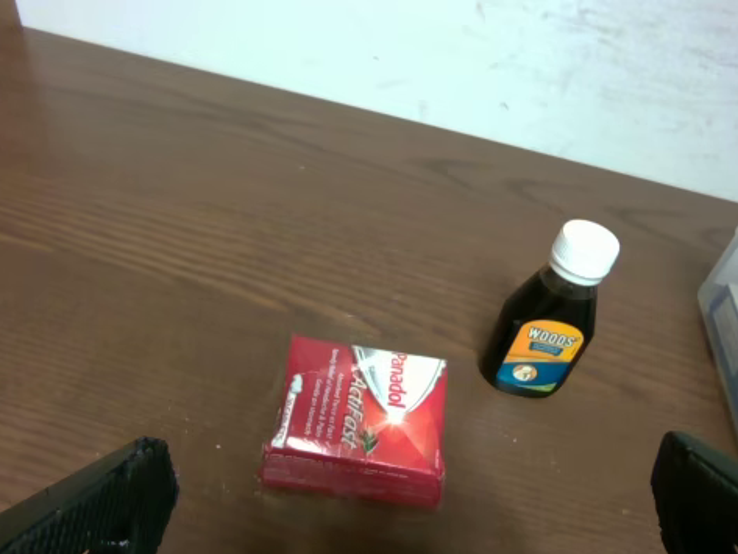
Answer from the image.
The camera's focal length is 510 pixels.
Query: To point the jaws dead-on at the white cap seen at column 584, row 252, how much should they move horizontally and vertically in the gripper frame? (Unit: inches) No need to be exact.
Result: Right: 4 inches, then down: 1 inch.
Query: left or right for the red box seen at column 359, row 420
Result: Left.
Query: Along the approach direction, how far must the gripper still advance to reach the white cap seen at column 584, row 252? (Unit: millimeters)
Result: ~160 millimeters.
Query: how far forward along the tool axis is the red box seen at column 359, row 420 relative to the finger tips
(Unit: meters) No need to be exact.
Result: ~0.11 meters.
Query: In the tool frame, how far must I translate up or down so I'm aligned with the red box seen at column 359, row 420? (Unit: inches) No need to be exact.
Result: It's 4 inches down.
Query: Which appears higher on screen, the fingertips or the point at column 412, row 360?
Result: The point at column 412, row 360 is higher in the 2D image.
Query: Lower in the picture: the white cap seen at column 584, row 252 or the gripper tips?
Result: In the picture, the gripper tips appear lower than the white cap seen at column 584, row 252.
